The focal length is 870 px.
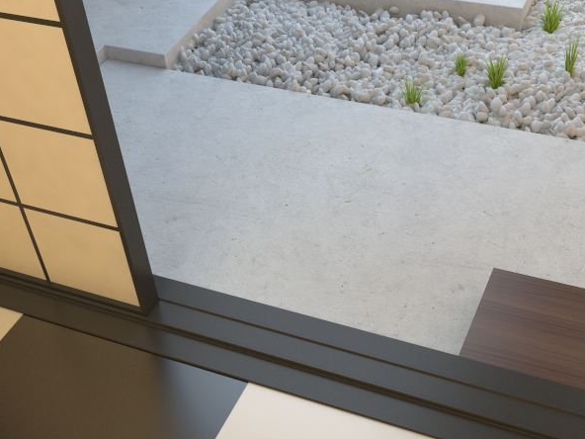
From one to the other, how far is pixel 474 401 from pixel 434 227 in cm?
79

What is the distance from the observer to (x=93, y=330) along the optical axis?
7.22 ft

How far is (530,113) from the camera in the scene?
3077mm

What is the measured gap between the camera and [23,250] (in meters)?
2.28

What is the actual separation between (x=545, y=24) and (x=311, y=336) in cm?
193

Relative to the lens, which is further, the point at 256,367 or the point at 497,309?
the point at 497,309

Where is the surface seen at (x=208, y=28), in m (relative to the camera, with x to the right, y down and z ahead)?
(-0.34, -0.78, 3.68)

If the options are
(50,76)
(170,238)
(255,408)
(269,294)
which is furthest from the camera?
(170,238)

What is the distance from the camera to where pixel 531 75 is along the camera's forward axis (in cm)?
325

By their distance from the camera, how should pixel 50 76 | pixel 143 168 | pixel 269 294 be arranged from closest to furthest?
pixel 50 76
pixel 269 294
pixel 143 168

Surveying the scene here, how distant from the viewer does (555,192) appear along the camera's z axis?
2.71 meters

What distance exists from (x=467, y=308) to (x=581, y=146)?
0.84 m

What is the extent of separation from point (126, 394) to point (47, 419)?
7.5 inches

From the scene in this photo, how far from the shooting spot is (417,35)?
11.6 feet

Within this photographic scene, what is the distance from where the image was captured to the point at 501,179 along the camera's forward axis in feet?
9.10

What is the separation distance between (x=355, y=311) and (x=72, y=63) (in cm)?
103

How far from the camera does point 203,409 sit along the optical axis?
1.99 metres

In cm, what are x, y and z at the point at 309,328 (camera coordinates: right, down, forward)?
(4, 27, 215)

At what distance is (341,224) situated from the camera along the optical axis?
2.66 m

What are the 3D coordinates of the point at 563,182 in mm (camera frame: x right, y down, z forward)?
(839, -112, 2739)

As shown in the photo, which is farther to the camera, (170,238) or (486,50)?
(486,50)

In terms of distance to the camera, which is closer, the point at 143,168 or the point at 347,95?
the point at 143,168

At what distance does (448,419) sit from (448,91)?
160cm
